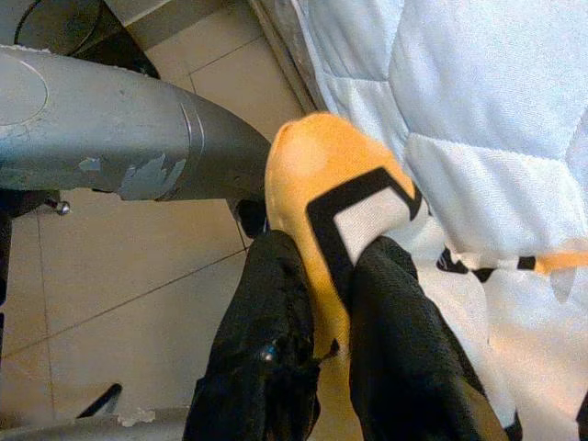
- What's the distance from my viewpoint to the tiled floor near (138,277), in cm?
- About 88 centimetres
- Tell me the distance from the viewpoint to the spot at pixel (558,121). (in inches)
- About 6 inches
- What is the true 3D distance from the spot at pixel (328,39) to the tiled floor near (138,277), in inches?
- About 30 inches
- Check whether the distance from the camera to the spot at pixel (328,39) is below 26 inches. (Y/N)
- Y
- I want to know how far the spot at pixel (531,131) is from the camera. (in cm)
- About 15 centimetres
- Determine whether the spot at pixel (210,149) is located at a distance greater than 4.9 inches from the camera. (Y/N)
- Y
